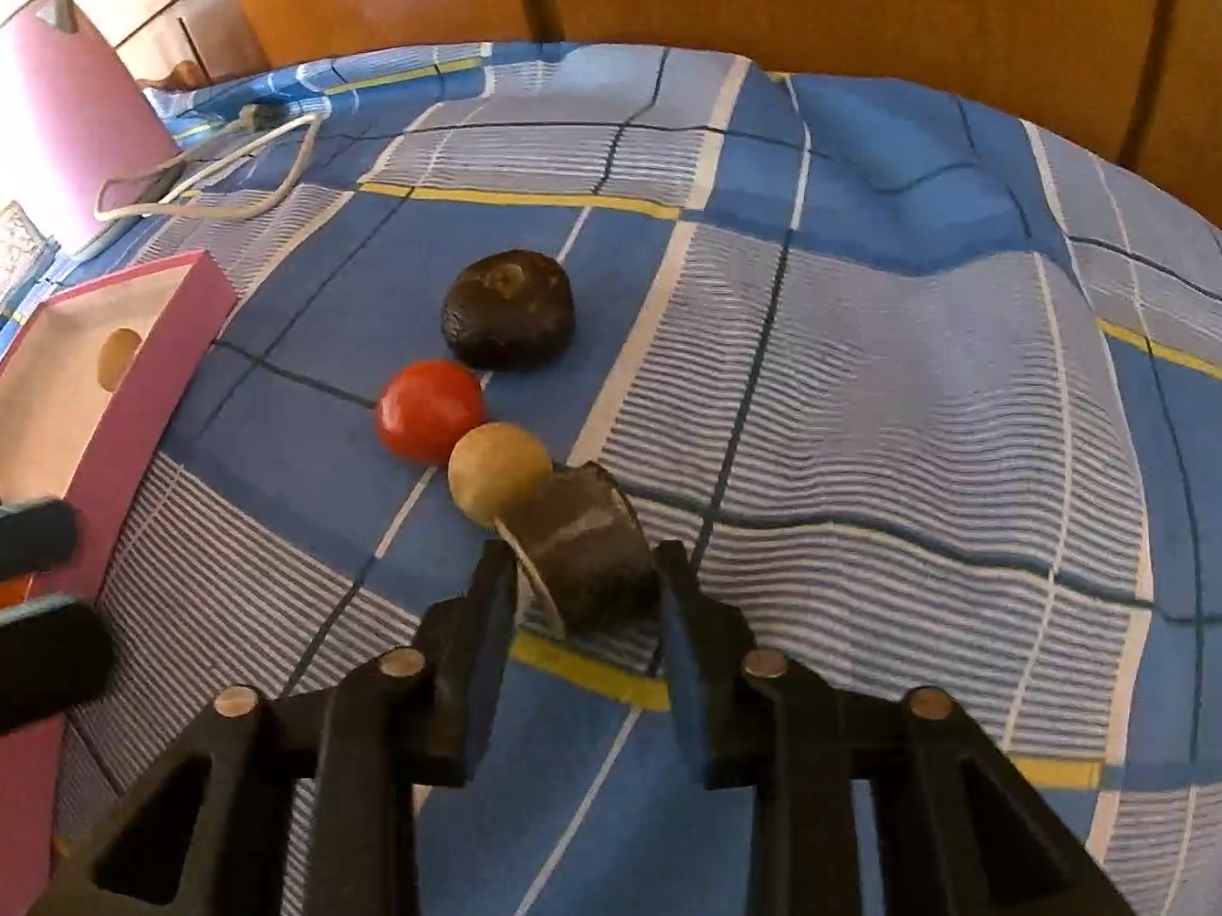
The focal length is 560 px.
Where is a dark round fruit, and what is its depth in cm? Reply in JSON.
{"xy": [508, 309], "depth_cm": 16.1}
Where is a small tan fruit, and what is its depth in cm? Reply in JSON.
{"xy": [499, 471], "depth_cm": 12.8}
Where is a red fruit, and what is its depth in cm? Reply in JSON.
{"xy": [428, 407], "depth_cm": 14.2}
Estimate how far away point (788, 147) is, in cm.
20.1
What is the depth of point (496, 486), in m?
0.127
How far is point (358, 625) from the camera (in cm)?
12.8
